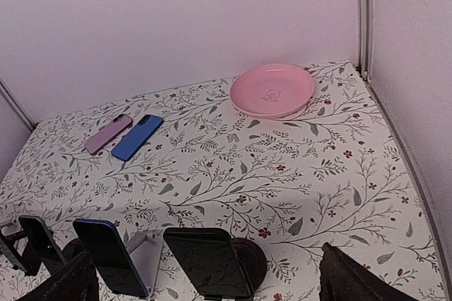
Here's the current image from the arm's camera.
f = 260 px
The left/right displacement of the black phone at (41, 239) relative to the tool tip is 0.271 metres to the left.
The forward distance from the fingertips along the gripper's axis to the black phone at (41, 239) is 0.185 metres.
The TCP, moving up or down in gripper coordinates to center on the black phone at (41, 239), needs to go 0.223 metres down.
